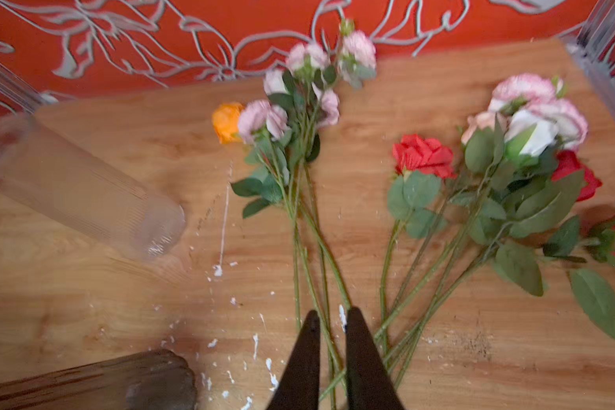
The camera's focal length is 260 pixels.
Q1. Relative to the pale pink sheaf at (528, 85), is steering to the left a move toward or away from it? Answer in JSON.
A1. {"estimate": "away from"}

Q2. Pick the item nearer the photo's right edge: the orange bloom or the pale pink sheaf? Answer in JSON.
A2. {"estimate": "the pale pink sheaf"}

